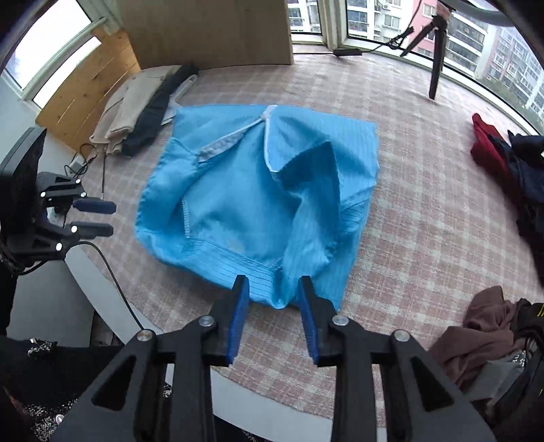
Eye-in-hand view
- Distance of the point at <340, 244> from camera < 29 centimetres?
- yep
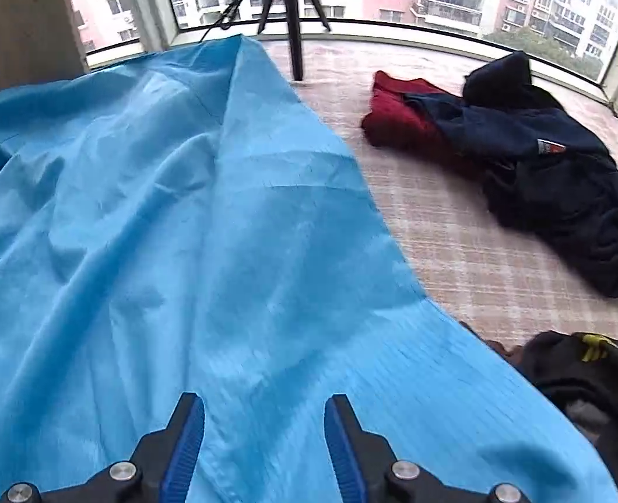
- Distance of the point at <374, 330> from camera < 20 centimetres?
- nope
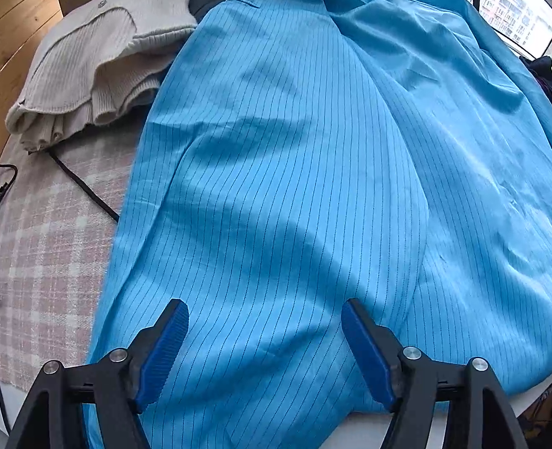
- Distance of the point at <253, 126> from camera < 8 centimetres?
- nope
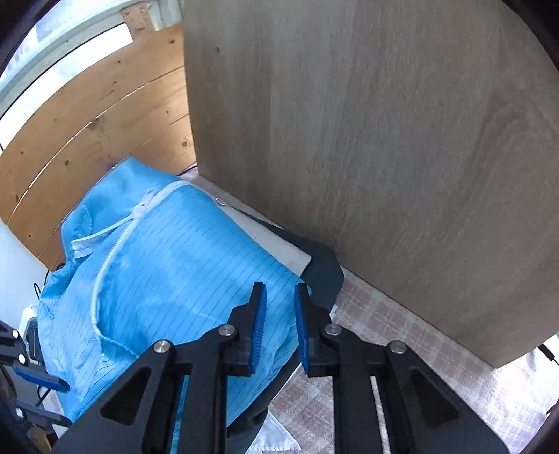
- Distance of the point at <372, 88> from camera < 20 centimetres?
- yep
